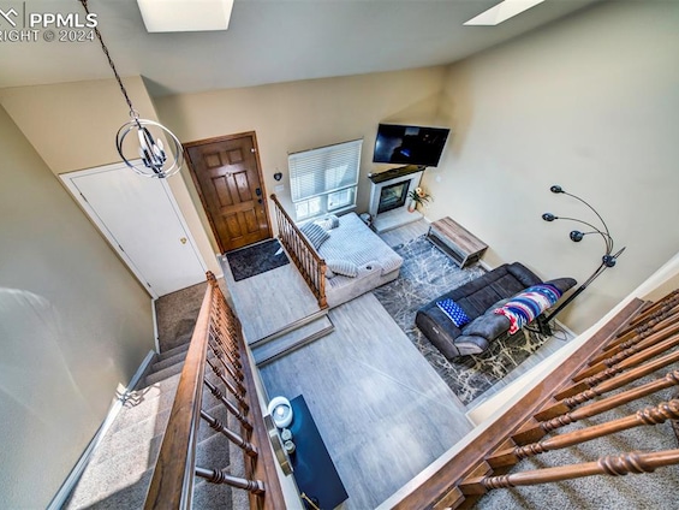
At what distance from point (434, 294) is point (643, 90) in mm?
3098

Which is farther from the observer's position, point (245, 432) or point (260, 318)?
point (260, 318)

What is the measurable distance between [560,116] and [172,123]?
188 inches

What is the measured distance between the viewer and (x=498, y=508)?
40.2 inches

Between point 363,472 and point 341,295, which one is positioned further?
point 341,295

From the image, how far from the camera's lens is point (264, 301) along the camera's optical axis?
3639mm

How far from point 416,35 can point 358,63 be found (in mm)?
761

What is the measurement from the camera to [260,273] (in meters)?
4.05

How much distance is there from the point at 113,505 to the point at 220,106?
373 cm

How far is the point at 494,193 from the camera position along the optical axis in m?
4.23

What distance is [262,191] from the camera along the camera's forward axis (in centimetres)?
412

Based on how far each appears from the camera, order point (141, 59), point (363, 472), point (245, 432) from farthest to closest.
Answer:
point (363, 472) → point (141, 59) → point (245, 432)

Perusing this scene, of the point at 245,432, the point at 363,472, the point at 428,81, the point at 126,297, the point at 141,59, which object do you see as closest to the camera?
the point at 245,432

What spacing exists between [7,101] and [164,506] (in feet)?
10.7

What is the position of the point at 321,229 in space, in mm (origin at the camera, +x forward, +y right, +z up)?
(4262, -315, 428)

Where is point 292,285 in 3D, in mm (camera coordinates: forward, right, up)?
(3872, -728, -472)

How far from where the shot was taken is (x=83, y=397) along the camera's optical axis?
5.92ft

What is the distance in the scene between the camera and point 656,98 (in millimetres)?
2571

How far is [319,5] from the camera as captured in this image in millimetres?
1800

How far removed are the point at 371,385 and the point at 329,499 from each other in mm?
1164

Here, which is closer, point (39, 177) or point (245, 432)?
point (245, 432)

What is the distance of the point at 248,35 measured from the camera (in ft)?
6.54

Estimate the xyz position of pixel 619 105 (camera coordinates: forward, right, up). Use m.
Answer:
(2.80, 2.95, 1.58)
